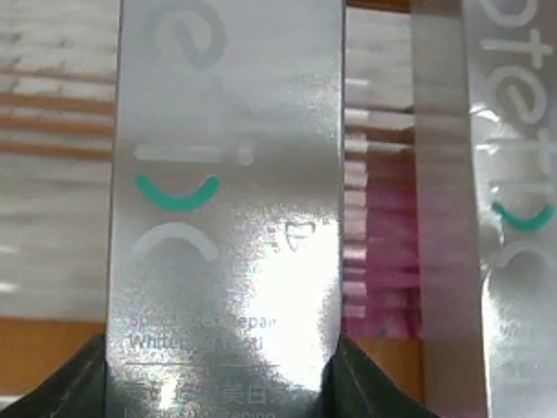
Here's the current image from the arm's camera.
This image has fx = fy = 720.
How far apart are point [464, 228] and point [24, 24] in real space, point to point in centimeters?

28.5

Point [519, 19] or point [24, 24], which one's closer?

point [519, 19]

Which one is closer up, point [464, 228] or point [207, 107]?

point [207, 107]

